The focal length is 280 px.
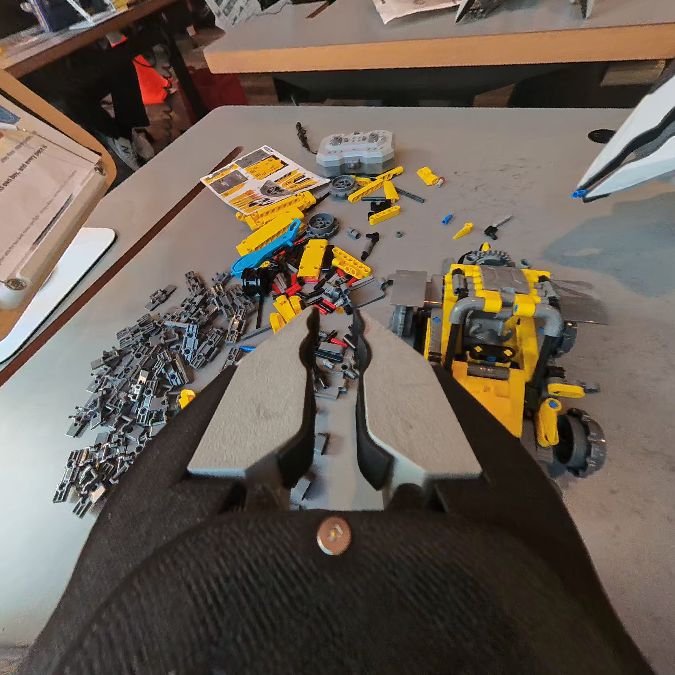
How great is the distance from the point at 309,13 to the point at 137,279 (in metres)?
0.656

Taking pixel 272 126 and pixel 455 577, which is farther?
pixel 272 126

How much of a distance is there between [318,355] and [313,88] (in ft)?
1.896

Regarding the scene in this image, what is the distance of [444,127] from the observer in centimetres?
42.9

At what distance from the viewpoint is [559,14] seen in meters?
0.377

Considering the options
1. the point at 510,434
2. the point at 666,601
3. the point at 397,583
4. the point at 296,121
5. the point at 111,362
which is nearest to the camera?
the point at 397,583

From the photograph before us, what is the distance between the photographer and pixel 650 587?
0.152 meters

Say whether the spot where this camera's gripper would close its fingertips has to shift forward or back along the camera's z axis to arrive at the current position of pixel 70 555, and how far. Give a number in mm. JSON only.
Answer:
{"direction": "forward", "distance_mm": 49}

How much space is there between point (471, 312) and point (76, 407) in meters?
0.337

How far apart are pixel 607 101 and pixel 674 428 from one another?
1.735ft

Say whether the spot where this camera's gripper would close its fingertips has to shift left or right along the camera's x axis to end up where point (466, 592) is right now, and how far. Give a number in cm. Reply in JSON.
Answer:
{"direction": "right", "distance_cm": 2.0}

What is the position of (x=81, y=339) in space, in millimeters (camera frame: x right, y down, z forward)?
(-280, 2, 310)

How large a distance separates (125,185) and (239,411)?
59.3cm

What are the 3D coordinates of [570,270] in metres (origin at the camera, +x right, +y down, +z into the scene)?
(0.217, -0.062, 0.264)

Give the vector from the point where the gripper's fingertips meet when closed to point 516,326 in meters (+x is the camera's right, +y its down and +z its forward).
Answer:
(0.117, 0.008, 0.033)

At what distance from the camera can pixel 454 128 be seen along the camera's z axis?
0.423m

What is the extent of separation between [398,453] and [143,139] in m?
2.769

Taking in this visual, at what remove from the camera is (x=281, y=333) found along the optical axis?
0.111 m

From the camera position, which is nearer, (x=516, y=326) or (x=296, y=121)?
(x=516, y=326)

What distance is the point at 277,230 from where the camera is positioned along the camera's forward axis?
335 mm

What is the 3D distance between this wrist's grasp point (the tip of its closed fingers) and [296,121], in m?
0.530

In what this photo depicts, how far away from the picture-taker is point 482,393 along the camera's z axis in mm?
167

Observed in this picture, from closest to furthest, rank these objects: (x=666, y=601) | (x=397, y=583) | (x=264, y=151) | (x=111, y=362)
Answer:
1. (x=397, y=583)
2. (x=666, y=601)
3. (x=111, y=362)
4. (x=264, y=151)

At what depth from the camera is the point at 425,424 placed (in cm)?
7.5

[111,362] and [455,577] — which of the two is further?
[111,362]

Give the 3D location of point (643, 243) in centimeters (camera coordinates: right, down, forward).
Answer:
(28.9, -8.8, 26.7)

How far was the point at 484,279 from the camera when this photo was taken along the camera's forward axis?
16.5 centimetres
